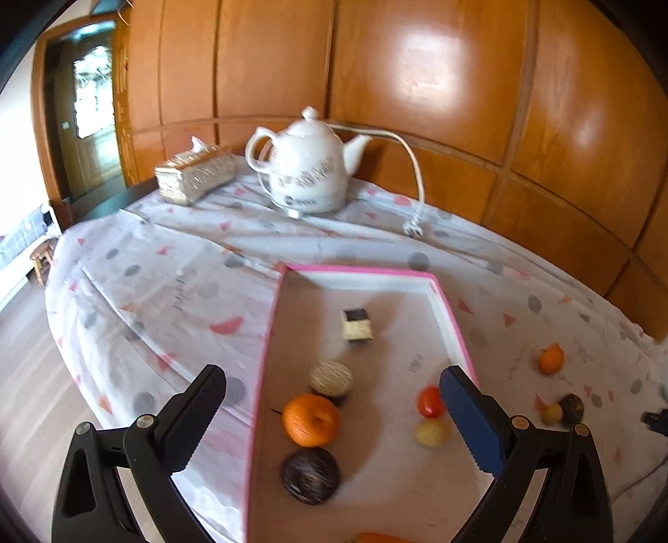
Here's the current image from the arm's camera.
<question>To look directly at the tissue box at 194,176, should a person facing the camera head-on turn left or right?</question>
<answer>right</answer>
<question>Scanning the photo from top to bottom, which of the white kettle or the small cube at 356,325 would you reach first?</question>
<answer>the white kettle</answer>
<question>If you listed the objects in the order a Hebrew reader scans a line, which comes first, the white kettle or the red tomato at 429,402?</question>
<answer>the red tomato</answer>
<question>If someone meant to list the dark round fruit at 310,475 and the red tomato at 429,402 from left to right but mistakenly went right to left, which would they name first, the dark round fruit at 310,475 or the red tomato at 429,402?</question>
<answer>the red tomato</answer>
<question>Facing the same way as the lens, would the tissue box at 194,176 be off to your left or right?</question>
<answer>left</answer>
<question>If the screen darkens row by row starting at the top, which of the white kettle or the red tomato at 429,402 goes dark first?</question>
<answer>the white kettle</answer>
